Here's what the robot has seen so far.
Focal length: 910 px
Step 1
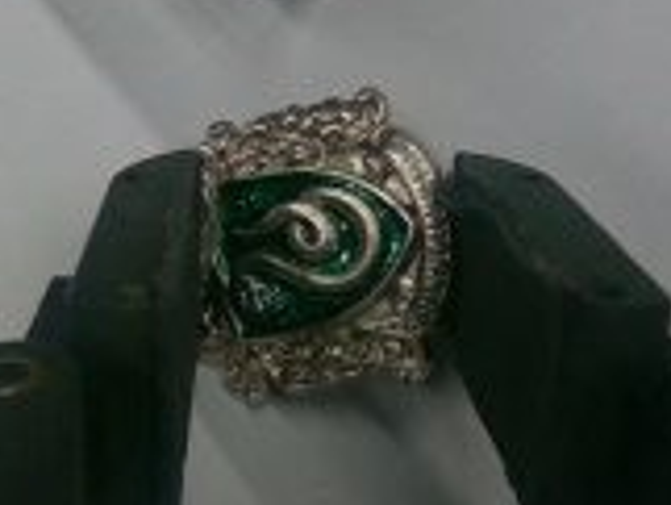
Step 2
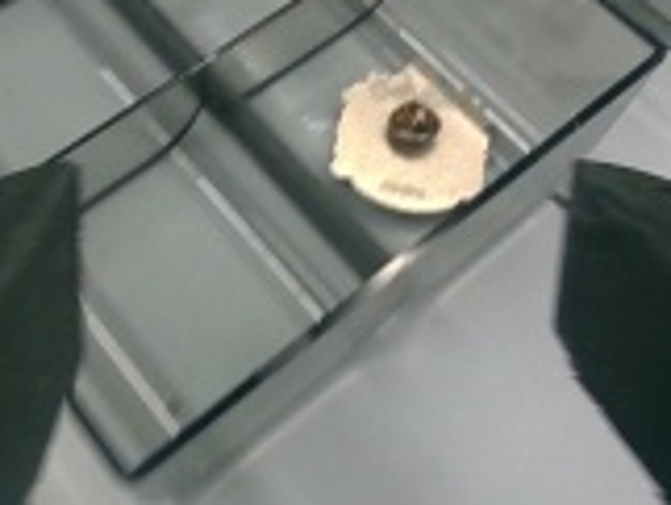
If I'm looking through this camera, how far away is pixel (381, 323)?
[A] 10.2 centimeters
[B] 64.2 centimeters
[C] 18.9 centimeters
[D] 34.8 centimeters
C
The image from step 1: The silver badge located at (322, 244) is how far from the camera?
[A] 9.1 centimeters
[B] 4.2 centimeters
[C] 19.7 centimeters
A
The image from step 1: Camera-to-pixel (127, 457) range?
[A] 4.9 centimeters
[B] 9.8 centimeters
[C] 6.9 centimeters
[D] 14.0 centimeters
C
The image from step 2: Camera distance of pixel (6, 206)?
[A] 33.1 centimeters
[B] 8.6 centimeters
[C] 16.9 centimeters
B
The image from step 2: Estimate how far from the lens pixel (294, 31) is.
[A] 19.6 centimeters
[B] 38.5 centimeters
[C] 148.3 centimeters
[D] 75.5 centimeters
A
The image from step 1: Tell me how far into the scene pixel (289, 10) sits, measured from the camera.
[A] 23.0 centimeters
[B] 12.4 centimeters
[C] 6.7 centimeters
B
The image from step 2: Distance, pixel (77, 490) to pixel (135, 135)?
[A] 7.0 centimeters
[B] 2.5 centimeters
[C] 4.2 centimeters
A
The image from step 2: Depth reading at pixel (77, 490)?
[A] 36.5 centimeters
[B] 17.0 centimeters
B
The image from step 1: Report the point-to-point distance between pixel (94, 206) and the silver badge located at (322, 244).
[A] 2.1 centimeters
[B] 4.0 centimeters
B
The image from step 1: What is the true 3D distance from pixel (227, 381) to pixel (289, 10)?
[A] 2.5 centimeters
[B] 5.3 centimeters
B
